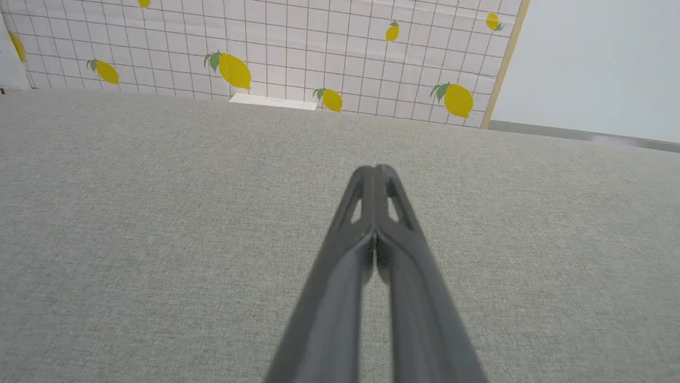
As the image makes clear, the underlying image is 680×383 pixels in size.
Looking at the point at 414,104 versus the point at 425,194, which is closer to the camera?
the point at 425,194

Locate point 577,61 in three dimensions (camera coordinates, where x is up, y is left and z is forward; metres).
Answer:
(0.371, -0.680, 0.960)

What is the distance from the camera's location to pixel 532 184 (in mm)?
344

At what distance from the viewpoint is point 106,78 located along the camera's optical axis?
0.926 meters

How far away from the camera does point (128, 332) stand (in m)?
0.201

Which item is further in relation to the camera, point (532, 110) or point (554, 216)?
point (532, 110)

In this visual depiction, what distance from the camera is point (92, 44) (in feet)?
2.862

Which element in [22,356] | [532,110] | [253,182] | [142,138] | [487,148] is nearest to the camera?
[22,356]

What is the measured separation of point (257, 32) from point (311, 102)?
8.21 inches

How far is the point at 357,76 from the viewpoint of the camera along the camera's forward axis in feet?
2.865

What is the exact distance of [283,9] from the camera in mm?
791

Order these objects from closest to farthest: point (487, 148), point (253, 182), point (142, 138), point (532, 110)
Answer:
point (253, 182)
point (142, 138)
point (487, 148)
point (532, 110)

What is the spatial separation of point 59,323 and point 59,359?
2.2 cm

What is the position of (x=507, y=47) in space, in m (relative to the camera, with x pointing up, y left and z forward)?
(0.335, -0.392, 0.796)

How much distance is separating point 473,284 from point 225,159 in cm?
22.7

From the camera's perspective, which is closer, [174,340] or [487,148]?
[174,340]

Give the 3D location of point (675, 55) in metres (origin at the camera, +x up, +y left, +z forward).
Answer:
(0.387, -0.967, 0.927)

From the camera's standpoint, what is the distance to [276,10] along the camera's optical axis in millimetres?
793

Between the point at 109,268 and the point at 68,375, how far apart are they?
2.49 inches

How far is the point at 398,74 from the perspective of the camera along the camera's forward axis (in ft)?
2.829

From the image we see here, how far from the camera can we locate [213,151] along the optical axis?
1.099 feet

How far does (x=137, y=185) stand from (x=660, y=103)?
4.544 ft

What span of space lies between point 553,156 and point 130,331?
42.0 centimetres
